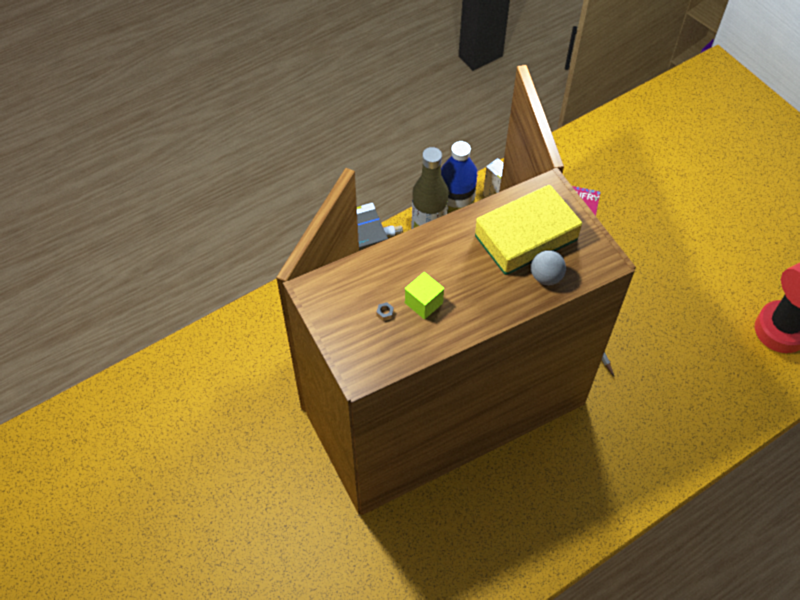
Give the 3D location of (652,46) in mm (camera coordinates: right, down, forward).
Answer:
(673, -676, 2560)

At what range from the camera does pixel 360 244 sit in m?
1.568

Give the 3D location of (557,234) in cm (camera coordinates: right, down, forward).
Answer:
(19.8, -8.2, 120.7)

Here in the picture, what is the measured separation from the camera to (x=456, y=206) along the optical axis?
1655 mm

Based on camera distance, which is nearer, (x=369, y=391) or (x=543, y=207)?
(x=369, y=391)

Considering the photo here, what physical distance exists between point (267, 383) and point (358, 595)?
0.376m

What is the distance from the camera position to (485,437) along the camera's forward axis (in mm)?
1440

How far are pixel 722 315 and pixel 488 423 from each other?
1.663 ft

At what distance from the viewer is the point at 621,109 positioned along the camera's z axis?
1.891m

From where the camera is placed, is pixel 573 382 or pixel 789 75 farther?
pixel 789 75

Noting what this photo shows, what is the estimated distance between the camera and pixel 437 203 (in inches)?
62.44

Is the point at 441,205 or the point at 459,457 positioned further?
the point at 441,205

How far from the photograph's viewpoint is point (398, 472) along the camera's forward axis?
1377mm

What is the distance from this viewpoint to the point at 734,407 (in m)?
1.543

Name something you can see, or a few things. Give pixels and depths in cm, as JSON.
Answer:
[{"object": "sponge", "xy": [527, 229], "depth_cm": 121.1}, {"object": "cube", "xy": [424, 295], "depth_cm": 116.0}]

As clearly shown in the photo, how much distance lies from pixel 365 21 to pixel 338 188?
1.898 m

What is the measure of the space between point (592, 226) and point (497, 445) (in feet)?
1.352

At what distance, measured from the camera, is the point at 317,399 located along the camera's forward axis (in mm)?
1349
